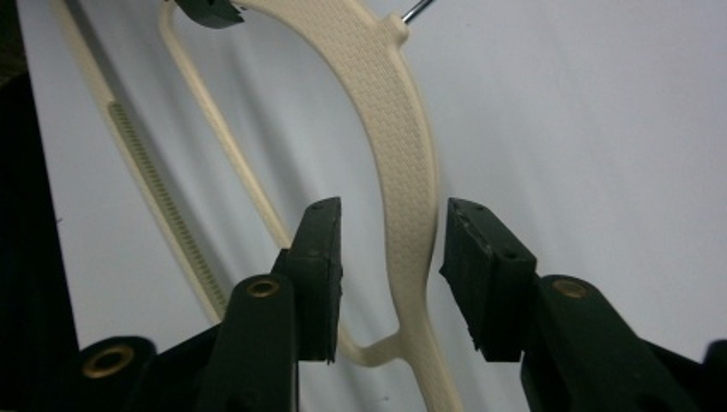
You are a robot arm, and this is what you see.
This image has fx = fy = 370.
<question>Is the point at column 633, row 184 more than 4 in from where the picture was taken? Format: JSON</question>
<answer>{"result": true}</answer>
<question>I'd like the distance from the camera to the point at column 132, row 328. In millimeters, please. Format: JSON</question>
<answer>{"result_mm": 164}</answer>
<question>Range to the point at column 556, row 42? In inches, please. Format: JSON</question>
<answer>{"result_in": 8.0}</answer>
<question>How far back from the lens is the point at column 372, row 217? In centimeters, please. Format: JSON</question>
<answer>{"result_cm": 17.9}</answer>
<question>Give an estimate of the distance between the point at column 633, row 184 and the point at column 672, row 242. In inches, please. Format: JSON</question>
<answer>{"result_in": 1.3}</answer>
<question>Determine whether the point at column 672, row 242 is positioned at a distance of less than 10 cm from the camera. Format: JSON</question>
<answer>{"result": false}</answer>
